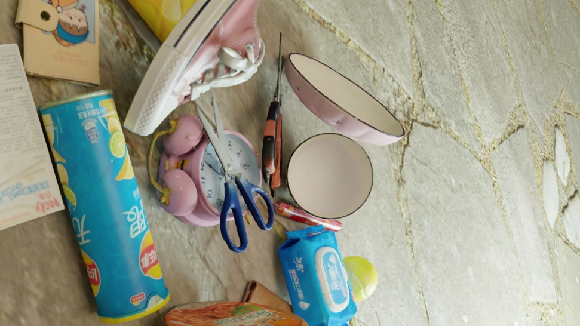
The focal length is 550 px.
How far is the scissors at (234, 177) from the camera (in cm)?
59.3
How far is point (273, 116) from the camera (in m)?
0.696
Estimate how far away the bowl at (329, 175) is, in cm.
75.4
